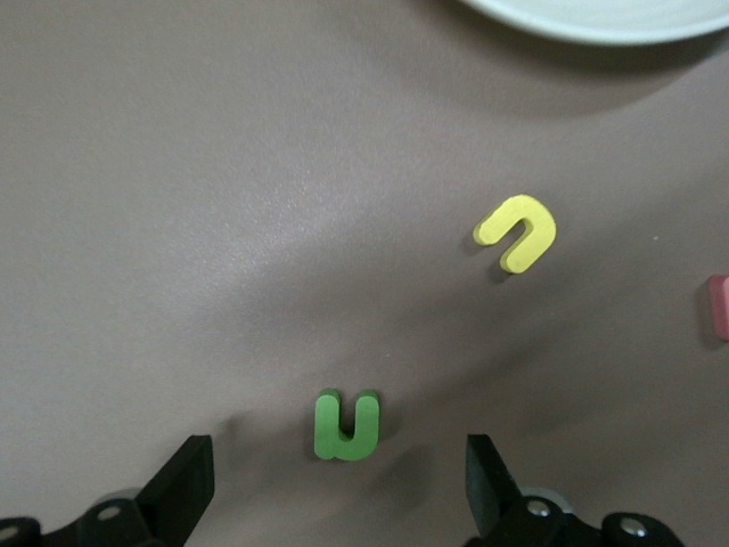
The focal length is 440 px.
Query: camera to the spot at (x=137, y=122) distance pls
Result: ~160mm
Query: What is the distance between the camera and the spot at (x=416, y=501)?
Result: ~168mm
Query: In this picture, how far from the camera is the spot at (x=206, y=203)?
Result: ~162mm
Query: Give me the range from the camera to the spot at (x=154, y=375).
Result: ~165mm
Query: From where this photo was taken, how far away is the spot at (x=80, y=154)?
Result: ~160mm
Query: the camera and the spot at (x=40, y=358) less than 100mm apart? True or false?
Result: false
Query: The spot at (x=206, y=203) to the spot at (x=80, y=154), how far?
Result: ~49mm
